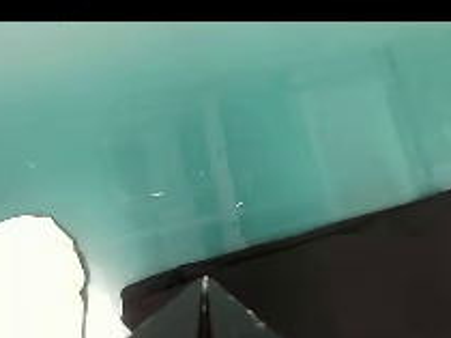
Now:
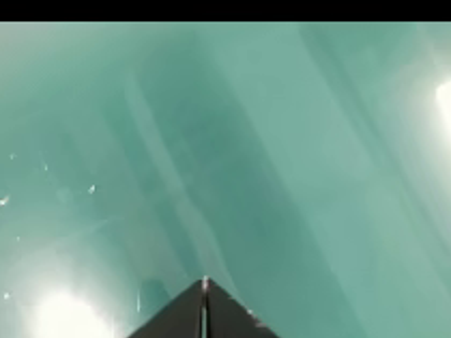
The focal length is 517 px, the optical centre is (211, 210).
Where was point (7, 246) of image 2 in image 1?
[150, 237]
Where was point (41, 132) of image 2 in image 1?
[204, 139]
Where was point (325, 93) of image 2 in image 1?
out of view
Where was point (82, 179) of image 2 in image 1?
[232, 192]
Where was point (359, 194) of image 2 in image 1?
out of view
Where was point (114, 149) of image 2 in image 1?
[267, 171]
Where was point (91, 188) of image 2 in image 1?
[238, 202]
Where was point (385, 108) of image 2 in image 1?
out of view
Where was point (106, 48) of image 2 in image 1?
[278, 76]
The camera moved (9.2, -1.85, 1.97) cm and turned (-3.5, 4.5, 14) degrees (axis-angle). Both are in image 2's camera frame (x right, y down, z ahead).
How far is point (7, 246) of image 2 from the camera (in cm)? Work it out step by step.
In image 1: (150, 237)
Lens distortion: small
Corrected for the turn = (150, 237) rotated by (3.5, -4.5, -14) degrees = (114, 225)
Parallax in x = 114 - 7 = 107 px
Pixels from centre = 114 - 211 = -97 px
Depth = (focal length * move right - pixels from centre * move ahead) / parallax = (517 * 9.2 - (-97) * 1.97) / 107 = (4756.4 - (-191.09)) / 107 = 4947.49 / 107 = 46.2 cm
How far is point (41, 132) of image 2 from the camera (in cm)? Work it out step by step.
In image 1: (204, 139)
Lens distortion: small
Corrected for the turn = (204, 139) rotated by (3.5, -4.5, -14) degrees = (142, 115)
Parallax in x = 142 - 41 = 101 px
Pixels from centre = 142 - 211 = -69 px
Depth = (focal length * move right - pixels from centre * move ahead) / parallax = (517 * 9.2 - (-69) * 1.97) / 101 = (4756.4 - (-135.93)) / 101 = 4892.33 / 101 = 48.4 cm
